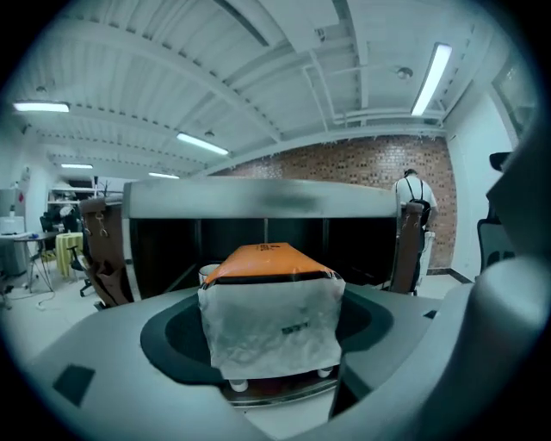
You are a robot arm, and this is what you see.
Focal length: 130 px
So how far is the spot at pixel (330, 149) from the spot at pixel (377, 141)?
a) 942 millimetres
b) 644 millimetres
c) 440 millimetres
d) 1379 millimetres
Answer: a
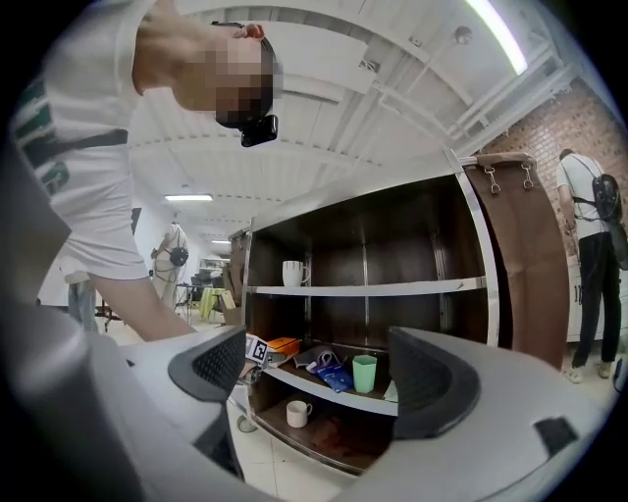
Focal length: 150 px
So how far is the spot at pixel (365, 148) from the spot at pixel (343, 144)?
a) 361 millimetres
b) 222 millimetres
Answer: a
